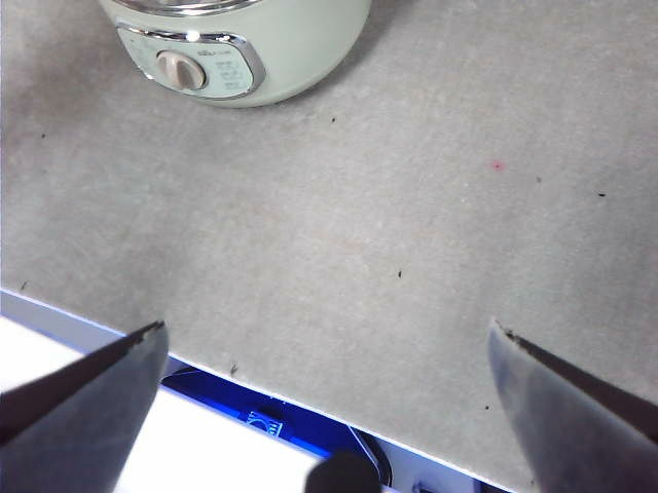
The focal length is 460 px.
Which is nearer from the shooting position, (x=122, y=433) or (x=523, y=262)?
(x=122, y=433)

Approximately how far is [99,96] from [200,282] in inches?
9.32

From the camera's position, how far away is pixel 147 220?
44.0cm

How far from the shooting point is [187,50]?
0.357m

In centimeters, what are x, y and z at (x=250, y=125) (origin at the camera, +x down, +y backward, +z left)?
(-11.8, -45.9, 8.6)

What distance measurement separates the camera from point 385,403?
0.374 meters

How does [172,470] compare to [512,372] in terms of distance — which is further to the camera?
[172,470]

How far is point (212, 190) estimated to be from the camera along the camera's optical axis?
44.3 cm

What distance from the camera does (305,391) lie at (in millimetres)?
382

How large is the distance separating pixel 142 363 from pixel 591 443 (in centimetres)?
9.9

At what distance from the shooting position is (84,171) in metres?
0.462

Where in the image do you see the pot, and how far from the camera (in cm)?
[238,52], 36.0 cm

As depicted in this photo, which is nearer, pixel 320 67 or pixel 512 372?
pixel 512 372

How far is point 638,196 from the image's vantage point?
39.9 cm

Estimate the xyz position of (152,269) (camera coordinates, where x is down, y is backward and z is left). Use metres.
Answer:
(0.023, -0.426, 0.169)

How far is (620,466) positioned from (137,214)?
439 millimetres

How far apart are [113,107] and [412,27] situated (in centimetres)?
31.6

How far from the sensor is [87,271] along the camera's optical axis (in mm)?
432
